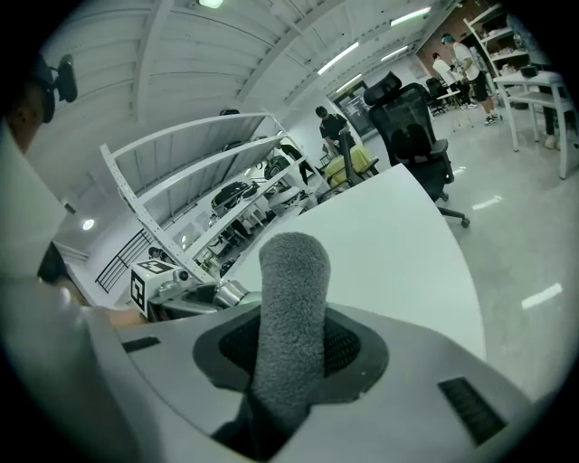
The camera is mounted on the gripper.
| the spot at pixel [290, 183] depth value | 2.30 meters |
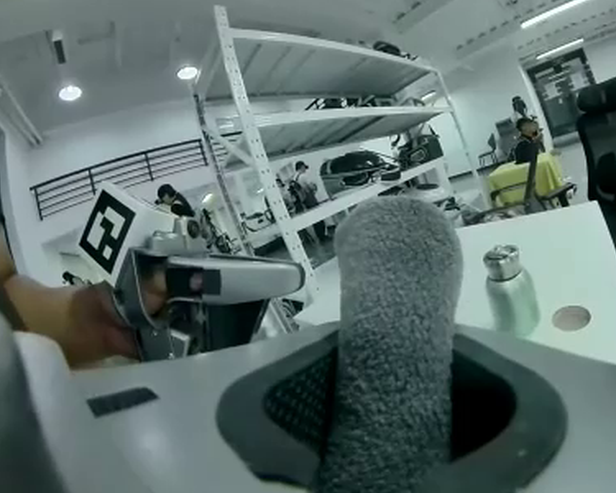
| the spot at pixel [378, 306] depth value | 0.07 meters |
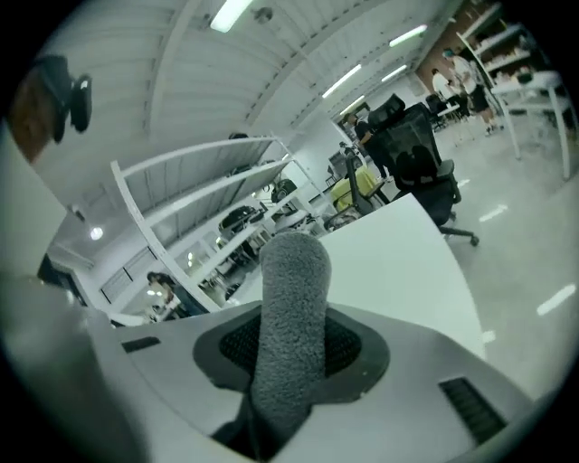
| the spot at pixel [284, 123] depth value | 3.46 meters |
